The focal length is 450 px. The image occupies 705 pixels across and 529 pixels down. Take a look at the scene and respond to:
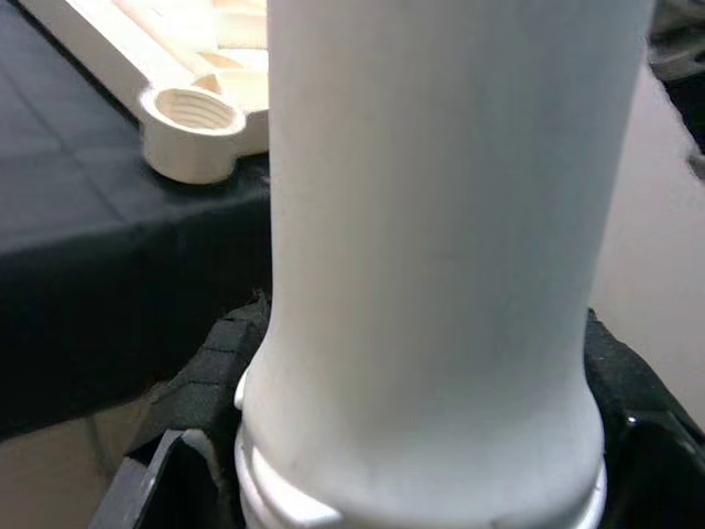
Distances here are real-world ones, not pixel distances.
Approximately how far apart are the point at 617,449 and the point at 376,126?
0.182 feet

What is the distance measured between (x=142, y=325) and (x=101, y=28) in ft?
0.74

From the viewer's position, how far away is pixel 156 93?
261 mm

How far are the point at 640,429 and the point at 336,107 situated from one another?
0.191ft

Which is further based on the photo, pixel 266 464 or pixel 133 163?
pixel 133 163

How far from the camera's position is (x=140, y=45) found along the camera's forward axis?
12.73 inches

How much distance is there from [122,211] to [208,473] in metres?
0.21

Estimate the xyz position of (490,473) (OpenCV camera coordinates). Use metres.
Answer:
(0.017, 0.026, 0.055)

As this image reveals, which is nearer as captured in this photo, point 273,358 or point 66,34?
point 273,358

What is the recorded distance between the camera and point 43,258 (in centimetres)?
19.9

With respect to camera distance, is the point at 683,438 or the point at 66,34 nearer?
the point at 683,438

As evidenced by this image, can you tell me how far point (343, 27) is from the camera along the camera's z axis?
4.7cm

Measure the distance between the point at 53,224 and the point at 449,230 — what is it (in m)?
0.23

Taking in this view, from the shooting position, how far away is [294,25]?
50 millimetres

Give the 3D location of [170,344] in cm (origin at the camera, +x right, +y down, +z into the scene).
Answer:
(-11.3, 4.8, 27.1)

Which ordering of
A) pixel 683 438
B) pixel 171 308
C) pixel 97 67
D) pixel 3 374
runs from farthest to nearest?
pixel 97 67 > pixel 171 308 > pixel 3 374 > pixel 683 438

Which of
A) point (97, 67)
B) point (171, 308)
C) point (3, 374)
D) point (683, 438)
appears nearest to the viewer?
point (683, 438)

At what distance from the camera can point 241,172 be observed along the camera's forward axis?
0.30 metres

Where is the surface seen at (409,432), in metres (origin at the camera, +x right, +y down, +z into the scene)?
(0.007, 0.021, 0.056)

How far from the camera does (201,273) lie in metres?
0.26

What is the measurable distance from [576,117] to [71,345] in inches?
9.56

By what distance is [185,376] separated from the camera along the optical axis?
2.77 inches

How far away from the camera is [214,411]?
0.207 feet
